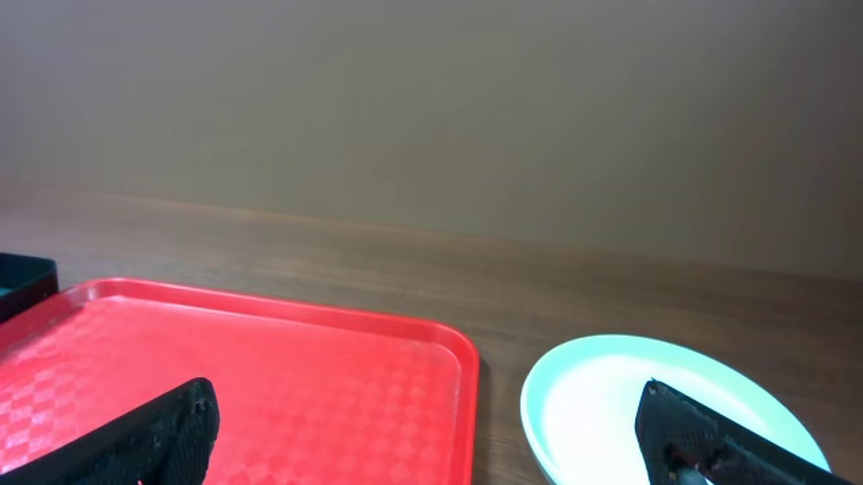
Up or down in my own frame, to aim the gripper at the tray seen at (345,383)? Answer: down
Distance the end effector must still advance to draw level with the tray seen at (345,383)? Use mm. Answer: about 201 millimeters
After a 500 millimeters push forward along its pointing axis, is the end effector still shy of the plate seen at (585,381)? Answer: no
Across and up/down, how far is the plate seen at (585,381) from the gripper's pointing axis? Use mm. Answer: right 129 millimeters; down 184 millimeters
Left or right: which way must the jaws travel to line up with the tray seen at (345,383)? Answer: left
